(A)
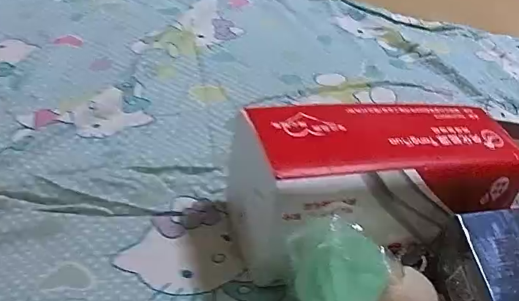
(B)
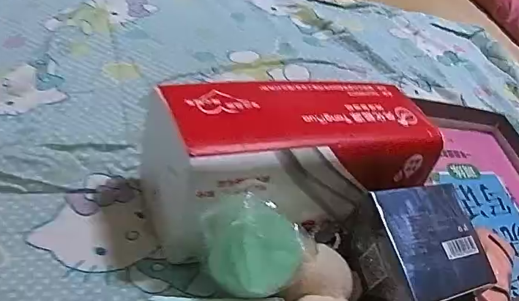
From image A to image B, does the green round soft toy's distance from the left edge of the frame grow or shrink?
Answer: shrink
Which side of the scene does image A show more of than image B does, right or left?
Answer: left
